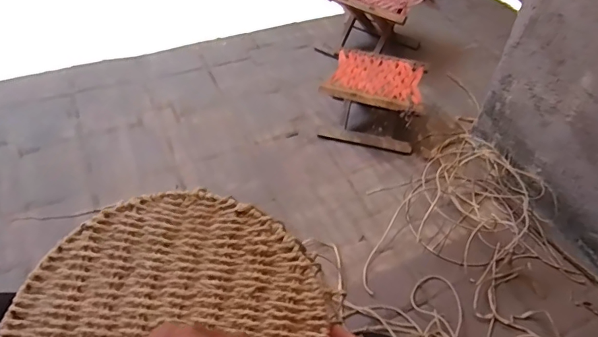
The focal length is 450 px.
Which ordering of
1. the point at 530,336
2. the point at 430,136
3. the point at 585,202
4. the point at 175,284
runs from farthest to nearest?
the point at 430,136
the point at 585,202
the point at 530,336
the point at 175,284

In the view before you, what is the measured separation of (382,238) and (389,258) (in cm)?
5.2

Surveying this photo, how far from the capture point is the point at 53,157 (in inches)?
51.44

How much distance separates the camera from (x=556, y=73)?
1.029 m

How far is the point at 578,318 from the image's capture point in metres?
1.019

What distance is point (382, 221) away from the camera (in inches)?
45.24

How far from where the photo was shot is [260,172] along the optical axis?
1.270 m

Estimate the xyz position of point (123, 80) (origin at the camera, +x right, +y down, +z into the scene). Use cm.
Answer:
(-54.7, -27.7, 148.6)

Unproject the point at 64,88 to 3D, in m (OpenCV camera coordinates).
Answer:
(-0.704, -0.243, 1.449)

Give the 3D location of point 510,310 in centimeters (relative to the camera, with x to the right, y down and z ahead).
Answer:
(49.5, 33.3, 101.1)

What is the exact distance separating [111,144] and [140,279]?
1.000 m

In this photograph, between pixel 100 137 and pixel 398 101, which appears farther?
pixel 100 137

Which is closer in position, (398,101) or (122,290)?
(122,290)

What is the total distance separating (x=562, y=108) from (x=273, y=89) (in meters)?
0.913

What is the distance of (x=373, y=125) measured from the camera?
1429 millimetres

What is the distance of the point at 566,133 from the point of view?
1058 mm

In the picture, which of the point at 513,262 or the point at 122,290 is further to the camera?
the point at 513,262

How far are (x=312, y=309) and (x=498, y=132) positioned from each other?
1.050m

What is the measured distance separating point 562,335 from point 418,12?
1463mm

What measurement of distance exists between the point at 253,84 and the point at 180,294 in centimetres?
123.2

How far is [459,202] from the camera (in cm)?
120.3

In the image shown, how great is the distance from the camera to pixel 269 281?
0.421m

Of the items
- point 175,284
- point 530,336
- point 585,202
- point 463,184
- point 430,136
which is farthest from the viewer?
point 430,136
